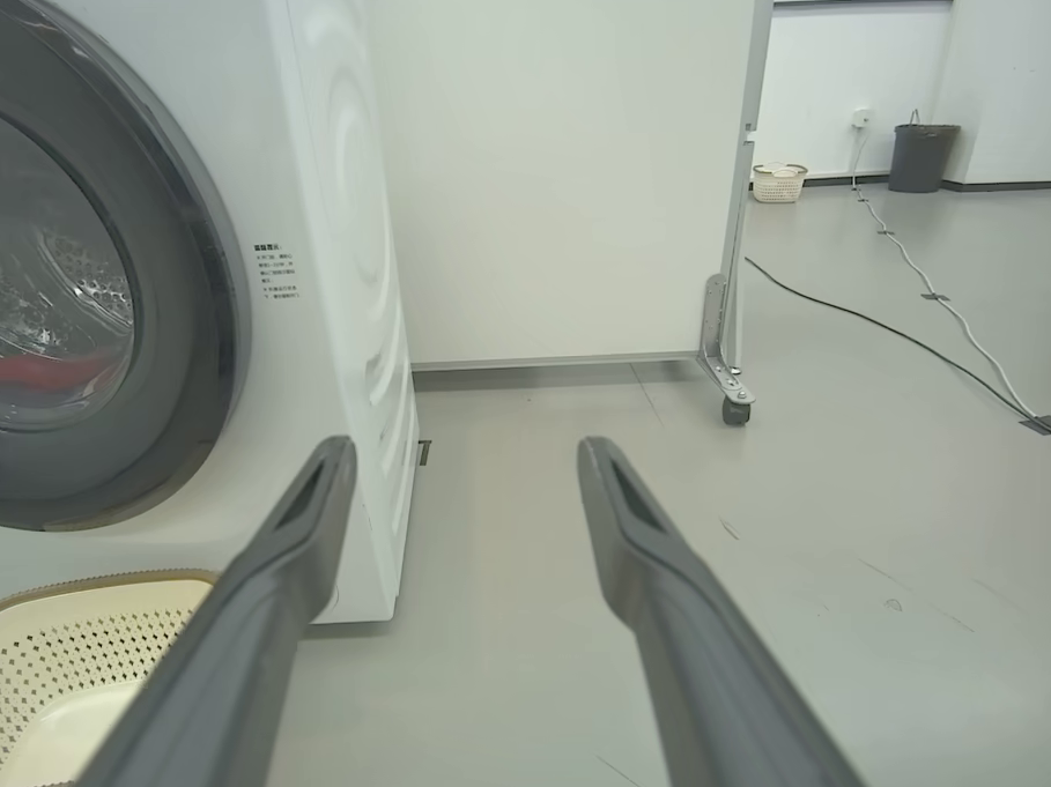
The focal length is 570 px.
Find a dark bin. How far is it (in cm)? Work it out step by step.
Pixel: (923, 157)
Edges: (892, 154), (948, 161)
Apparent size = √((948 − 892)² + (161 − 154)²) = 56 px
Physical size ≈ 27.1 cm
Distance = focal length × physical size / apparent size = 570 × 27.1 / 56 = 275.8 cm
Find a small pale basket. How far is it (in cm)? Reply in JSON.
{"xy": [781, 184], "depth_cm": 275.5}
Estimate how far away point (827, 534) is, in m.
0.802
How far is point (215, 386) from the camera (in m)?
0.475
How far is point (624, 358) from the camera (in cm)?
118.4
